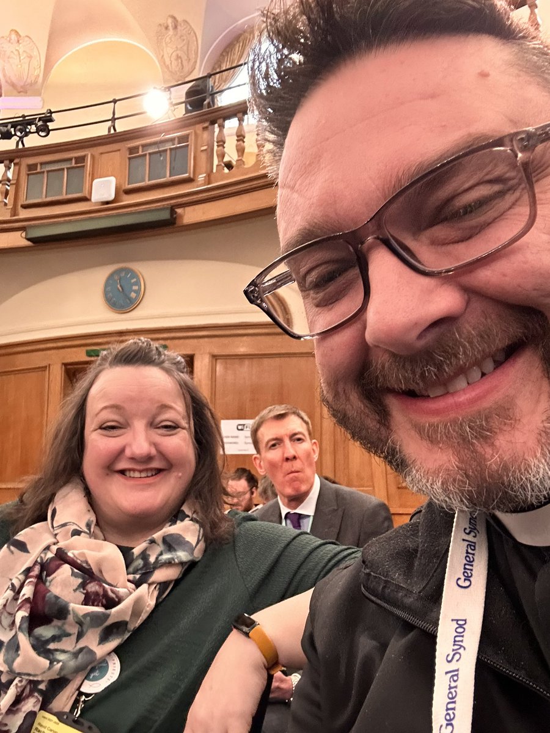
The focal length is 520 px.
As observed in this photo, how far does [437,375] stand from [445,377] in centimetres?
1

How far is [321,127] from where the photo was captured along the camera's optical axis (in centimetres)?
73

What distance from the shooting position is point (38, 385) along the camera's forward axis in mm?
5996

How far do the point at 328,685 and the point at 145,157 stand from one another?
5.96m

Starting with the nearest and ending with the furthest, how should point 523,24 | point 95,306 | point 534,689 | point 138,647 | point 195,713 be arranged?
1. point 534,689
2. point 523,24
3. point 195,713
4. point 138,647
5. point 95,306

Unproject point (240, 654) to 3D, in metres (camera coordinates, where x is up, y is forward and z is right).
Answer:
(-0.55, 0.98, -0.07)

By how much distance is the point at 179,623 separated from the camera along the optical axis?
127 cm

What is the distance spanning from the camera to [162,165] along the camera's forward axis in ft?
18.6

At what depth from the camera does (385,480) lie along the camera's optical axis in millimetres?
4895

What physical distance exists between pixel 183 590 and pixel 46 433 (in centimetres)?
72

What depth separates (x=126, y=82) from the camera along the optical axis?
922 centimetres

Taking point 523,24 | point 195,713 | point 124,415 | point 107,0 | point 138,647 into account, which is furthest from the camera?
point 107,0

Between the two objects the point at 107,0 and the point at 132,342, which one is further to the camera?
the point at 107,0

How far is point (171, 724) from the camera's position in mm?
1126

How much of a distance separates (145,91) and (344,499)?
8.50 m

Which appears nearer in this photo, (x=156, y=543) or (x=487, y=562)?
(x=487, y=562)

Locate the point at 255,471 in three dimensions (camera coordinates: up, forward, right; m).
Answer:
(-1.06, 5.25, -0.20)

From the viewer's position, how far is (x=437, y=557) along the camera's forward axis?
667mm

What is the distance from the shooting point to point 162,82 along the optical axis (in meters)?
8.88

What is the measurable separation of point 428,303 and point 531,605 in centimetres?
35

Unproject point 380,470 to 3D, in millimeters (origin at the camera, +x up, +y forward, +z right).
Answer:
(-988, 4930, 1000)

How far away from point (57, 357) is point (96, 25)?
6389mm

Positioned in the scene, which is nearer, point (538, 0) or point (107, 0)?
point (538, 0)
